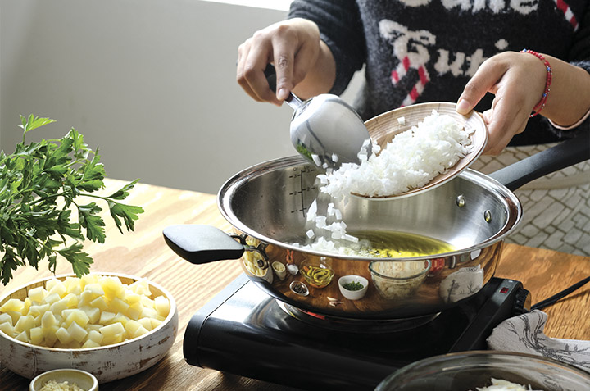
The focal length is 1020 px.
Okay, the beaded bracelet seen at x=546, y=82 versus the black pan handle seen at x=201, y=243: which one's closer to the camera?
the black pan handle
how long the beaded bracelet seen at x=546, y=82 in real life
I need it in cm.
6.3 cm
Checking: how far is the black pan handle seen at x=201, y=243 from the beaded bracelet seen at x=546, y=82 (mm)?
451 mm
